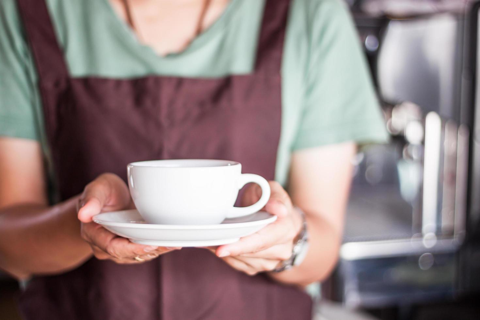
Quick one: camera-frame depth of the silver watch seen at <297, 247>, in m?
around 0.74m

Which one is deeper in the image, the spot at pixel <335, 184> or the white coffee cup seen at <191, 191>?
the spot at pixel <335, 184>

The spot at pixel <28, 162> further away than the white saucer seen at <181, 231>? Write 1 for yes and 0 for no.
1

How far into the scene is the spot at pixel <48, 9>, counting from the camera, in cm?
around 89cm

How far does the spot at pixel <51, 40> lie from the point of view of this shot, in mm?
around 863mm

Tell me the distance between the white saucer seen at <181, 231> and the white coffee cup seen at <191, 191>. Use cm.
around 5cm

